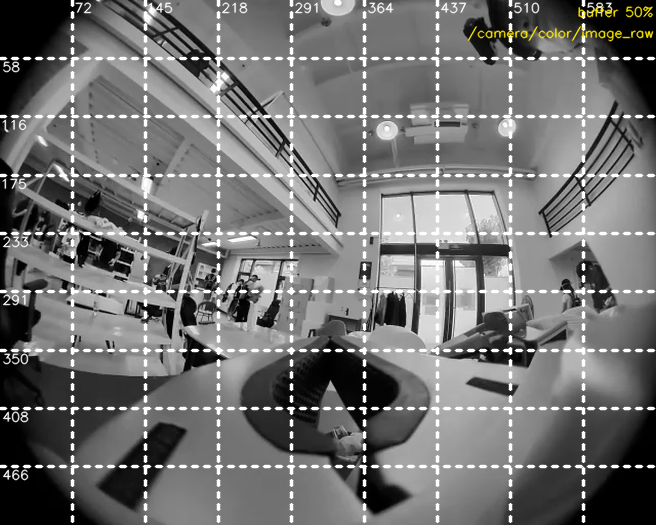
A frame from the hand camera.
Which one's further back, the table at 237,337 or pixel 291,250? pixel 291,250
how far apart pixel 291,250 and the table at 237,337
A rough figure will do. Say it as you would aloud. four hundred thirty centimetres
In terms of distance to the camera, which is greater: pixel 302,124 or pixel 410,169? pixel 410,169
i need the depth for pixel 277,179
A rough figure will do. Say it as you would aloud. two hundred eight centimetres
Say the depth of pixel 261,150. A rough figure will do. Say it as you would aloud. one hundred sixty-six centimetres
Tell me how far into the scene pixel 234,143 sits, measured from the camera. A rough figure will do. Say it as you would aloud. one hundred thirty-nine centimetres
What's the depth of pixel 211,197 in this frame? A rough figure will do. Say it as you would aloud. two hundred fifty-nine centimetres
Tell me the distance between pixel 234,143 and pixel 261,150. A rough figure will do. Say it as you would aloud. thirty-seven centimetres
